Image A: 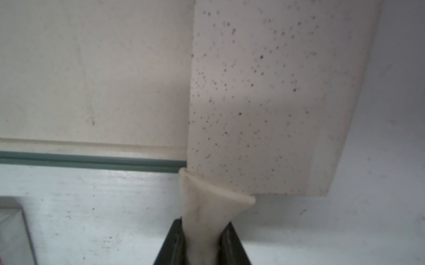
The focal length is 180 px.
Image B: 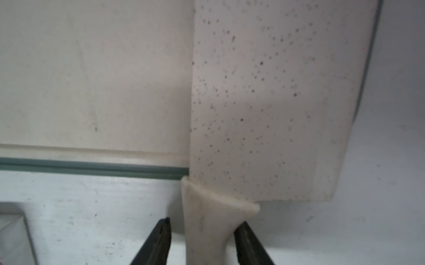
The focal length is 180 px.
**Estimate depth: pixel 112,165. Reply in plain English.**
In this image, the depth of pixel 112,165 is roughly 8.6 centimeters.

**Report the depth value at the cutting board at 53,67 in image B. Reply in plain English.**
The scene depth at the cutting board at 53,67 in image B is 7.1 centimeters.

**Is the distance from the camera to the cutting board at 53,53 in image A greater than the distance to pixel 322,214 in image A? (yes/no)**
No

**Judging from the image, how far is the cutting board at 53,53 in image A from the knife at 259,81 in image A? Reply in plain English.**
The Euclidean distance from the cutting board at 53,53 in image A to the knife at 259,81 in image A measures 8.9 centimeters.

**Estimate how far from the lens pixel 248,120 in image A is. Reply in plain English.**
In camera coordinates, pixel 248,120 in image A has a depth of 7.6 centimeters.

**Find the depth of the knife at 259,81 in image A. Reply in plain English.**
The knife at 259,81 in image A appears at a camera distance of 7.3 centimeters.

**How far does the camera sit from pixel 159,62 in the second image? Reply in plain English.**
The scene depth at pixel 159,62 in the second image is 7.4 centimeters.

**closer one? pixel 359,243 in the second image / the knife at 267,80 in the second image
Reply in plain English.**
For pixel 359,243 in the second image versus the knife at 267,80 in the second image, closer to the camera is the knife at 267,80 in the second image.

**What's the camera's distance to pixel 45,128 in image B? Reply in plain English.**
The z-distance from the camera to pixel 45,128 in image B is 7.7 centimeters.

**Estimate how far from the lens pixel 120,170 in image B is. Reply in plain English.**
Seen from the camera, pixel 120,170 in image B lies at a depth of 8.7 centimeters.

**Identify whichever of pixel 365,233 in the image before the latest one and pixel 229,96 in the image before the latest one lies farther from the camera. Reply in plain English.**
Comparing how far pixel 365,233 in the image before the latest one and pixel 229,96 in the image before the latest one are from the camera, the farther is pixel 365,233 in the image before the latest one.

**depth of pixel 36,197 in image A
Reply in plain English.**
The depth of pixel 36,197 in image A is 9.2 centimeters.

